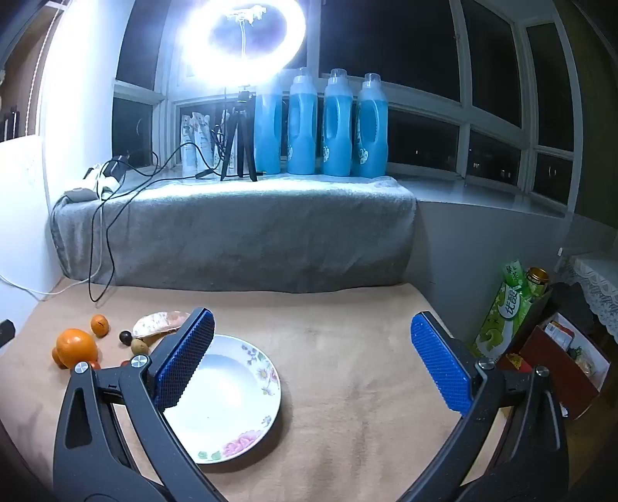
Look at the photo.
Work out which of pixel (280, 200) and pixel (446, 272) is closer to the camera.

Pixel (280, 200)

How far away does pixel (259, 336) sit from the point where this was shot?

12.7 in

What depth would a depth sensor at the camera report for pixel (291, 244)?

15.6 in

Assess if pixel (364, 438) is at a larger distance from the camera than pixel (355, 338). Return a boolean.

False

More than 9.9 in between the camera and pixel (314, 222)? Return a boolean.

True

